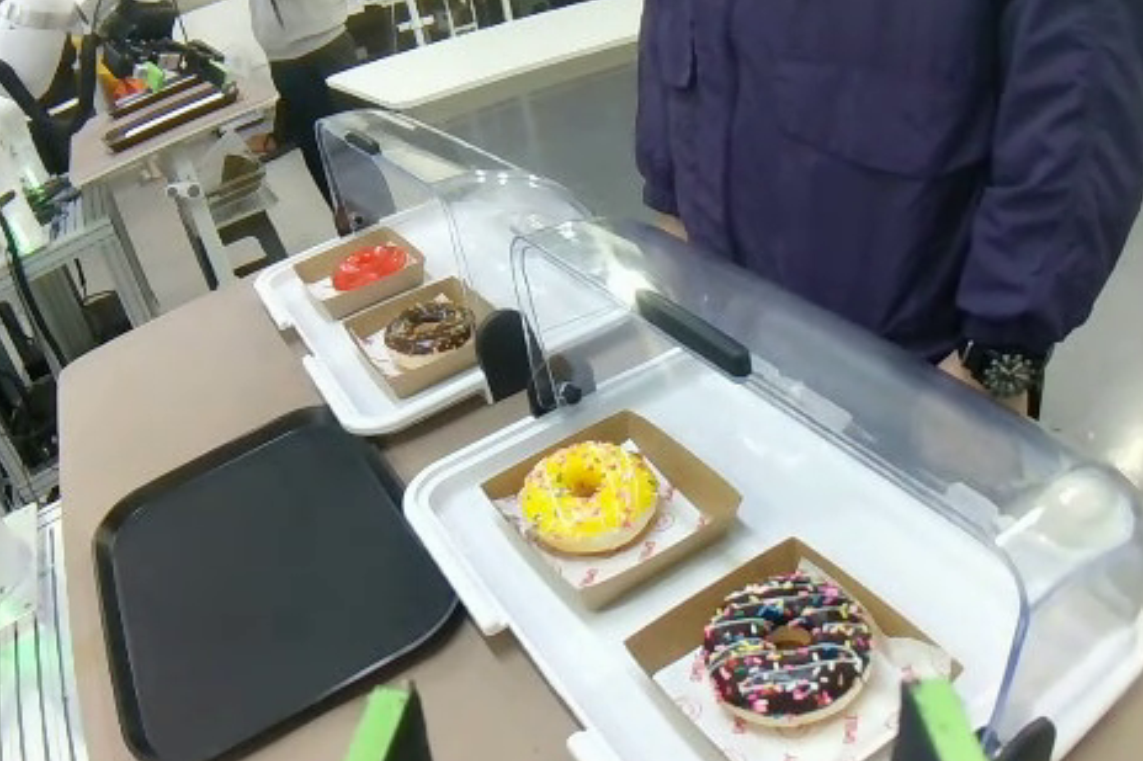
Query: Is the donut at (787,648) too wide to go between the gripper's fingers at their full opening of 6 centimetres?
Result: yep
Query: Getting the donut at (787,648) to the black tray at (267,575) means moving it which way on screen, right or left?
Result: left
